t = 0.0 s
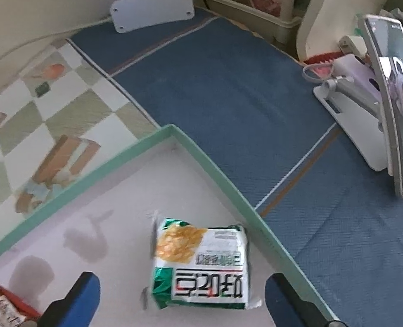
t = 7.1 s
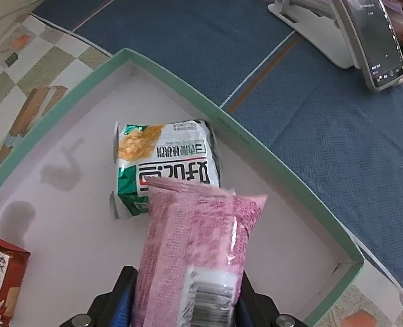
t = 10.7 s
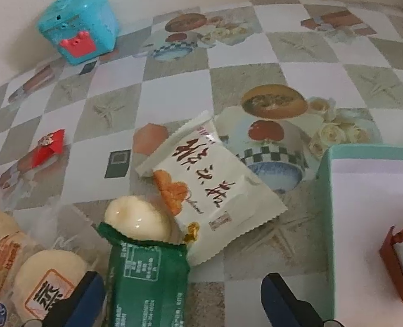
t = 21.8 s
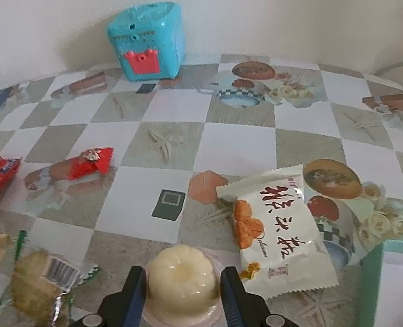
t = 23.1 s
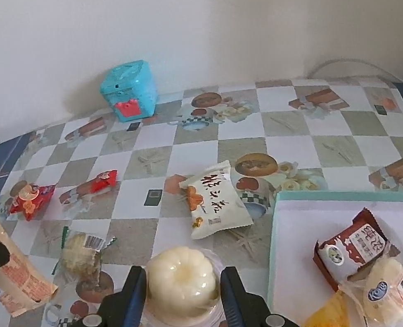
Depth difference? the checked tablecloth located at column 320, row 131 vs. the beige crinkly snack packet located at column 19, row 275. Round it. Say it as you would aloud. nineteen centimetres
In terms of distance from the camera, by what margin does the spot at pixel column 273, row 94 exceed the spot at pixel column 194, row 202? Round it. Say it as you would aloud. fourteen centimetres
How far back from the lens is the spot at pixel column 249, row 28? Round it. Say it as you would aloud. thirty-nine centimetres
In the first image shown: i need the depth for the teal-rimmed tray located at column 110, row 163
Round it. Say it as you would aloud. nineteen centimetres
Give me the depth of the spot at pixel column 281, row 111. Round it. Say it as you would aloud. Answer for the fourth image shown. twenty-five centimetres
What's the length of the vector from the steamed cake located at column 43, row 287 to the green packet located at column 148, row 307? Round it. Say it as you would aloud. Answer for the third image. six centimetres
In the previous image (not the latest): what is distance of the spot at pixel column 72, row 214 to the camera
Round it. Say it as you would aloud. nineteen centimetres
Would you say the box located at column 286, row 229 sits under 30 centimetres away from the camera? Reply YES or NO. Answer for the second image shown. YES
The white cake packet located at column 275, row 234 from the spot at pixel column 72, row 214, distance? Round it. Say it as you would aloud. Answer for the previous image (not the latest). sixteen centimetres
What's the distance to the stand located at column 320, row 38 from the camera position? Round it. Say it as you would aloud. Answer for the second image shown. twenty-two centimetres
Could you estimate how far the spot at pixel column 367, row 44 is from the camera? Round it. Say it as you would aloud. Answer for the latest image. thirty-seven centimetres
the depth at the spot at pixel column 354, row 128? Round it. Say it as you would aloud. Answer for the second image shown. eighteen centimetres
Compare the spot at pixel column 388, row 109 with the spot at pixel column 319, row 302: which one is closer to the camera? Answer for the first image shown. the spot at pixel column 319, row 302
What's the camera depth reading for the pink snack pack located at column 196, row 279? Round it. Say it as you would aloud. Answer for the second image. nine centimetres
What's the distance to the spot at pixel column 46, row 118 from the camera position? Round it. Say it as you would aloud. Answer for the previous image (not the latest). thirty centimetres
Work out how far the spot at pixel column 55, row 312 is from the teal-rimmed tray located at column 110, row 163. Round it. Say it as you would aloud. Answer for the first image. thirteen centimetres
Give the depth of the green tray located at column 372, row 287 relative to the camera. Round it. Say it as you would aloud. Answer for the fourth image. eleven centimetres
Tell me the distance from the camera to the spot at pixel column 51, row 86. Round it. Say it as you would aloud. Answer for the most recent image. forty-eight centimetres
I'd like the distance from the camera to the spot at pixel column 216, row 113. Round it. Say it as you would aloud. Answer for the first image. twenty-four centimetres
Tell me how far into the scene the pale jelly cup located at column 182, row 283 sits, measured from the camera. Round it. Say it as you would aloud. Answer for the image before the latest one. nine centimetres
